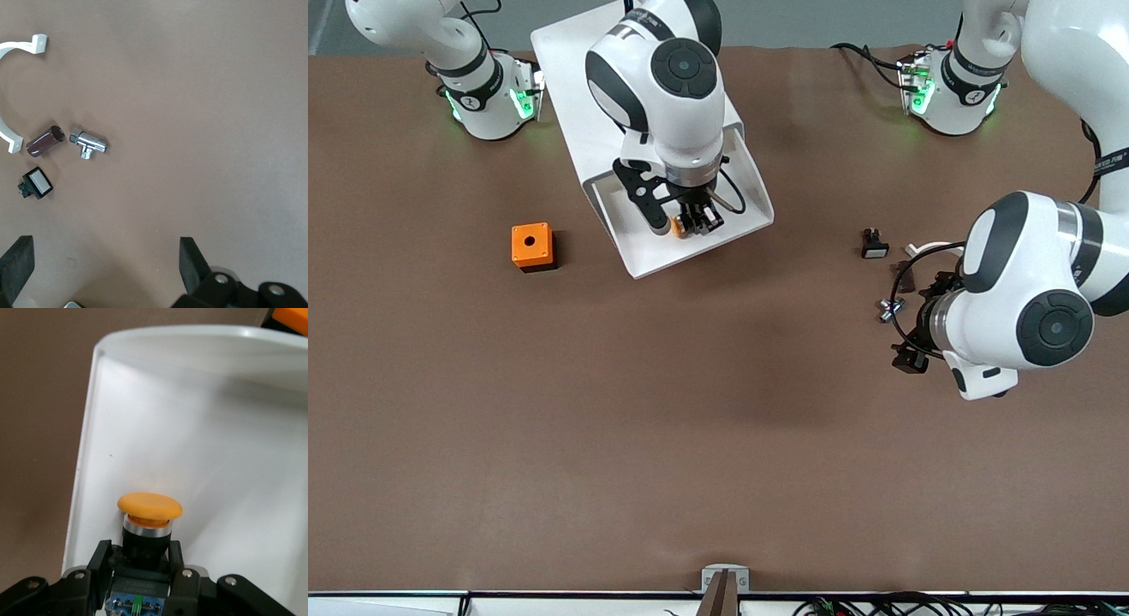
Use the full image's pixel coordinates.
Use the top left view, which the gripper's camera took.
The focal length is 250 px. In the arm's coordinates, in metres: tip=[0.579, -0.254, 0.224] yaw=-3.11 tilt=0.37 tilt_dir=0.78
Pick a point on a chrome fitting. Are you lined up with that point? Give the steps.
Chrome fitting: at (87, 143)
Going straight down, the gripper lands at: (156, 149)
Offset right in the picture ≈ -0.105 m
Offset up in the picture ≈ 0.007 m
Picture right, in the arm's axes = (cos(yaw), sin(yaw)) = (cos(-3.11), sin(-3.11)) = (-1.000, -0.032)
Picture up, in the arm's axes = (-sin(yaw), cos(yaw)) = (0.032, -1.000)
Move = offset right * picture right + offset up * picture up = -0.105 * (-1.000, -0.032) + 0.007 * (0.032, -1.000) = (0.105, -0.004) m
Target = tip + move = (0.579, -0.254) + (0.105, -0.004) = (0.684, -0.258) m
Distance to move = sqrt(0.105^2 + (-0.004)^2) = 0.105 m
Lined up (within 0.02 m)? 0.105 >= 0.02, so no
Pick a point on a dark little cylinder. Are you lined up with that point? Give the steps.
Dark little cylinder: at (45, 140)
Going straight down, the gripper lands at: (156, 149)
Offset right in the picture ≈ -0.175 m
Offset up in the picture ≈ 0.010 m
Picture right, in the arm's axes = (cos(yaw), sin(yaw)) = (cos(-3.11), sin(-3.11)) = (-1.000, -0.032)
Picture up, in the arm's axes = (-sin(yaw), cos(yaw)) = (0.032, -1.000)
Move = offset right * picture right + offset up * picture up = -0.175 * (-1.000, -0.032) + 0.010 * (0.032, -1.000) = (0.175, -0.004) m
Target = tip + move = (0.579, -0.254) + (0.175, -0.004) = (0.754, -0.258) m
Distance to move = sqrt(0.175^2 + (-0.004)^2) = 0.175 m
Lined up (within 0.02 m)? 0.175 >= 0.02, so no
